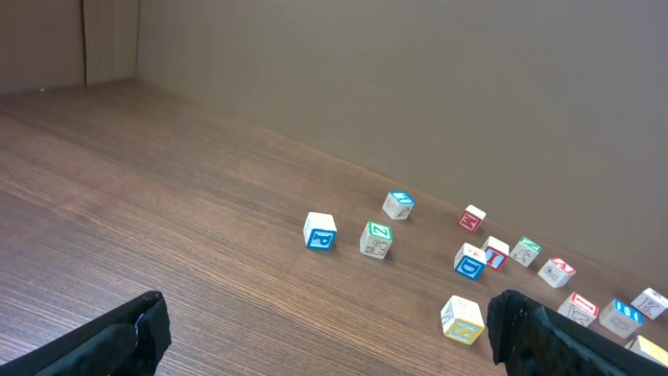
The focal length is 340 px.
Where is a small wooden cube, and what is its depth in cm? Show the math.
Location: (462, 323)
Edges: (455, 340), (469, 300)
Size in pixels = √((469 - 455)² + (340 - 300)²) = 42 px
Physical size ≈ 4.1 cm
Distance from the camera = focal length × physical size / size in pixels = 340 × 4.1 / 42 = 33.2 cm
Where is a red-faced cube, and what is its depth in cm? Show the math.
Location: (495, 249)
Edges: (488, 266), (500, 241)
Size in pixels = √((500 - 488)² + (266 - 241)²) = 28 px
Physical size ≈ 3.9 cm
Distance from the camera = focal length × physical size / size in pixels = 340 × 3.9 / 28 = 47.4 cm
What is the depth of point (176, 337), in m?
0.252
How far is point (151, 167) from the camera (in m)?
0.427
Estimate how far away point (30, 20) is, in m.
0.471
